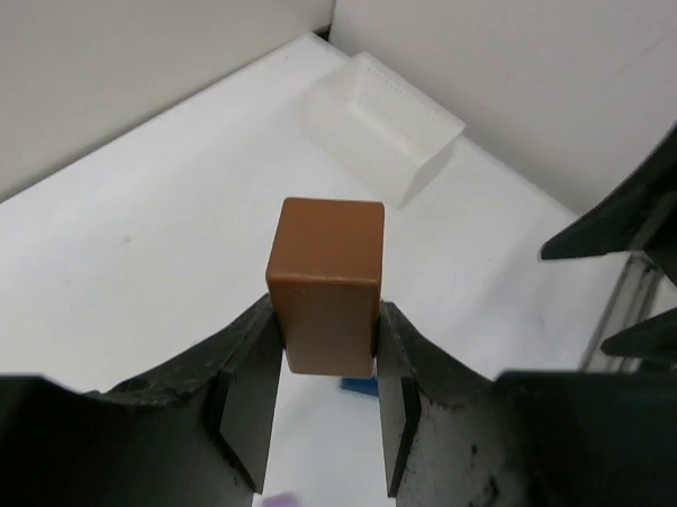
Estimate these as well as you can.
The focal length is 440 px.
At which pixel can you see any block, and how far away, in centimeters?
(x=324, y=282), 11.2 centimeters

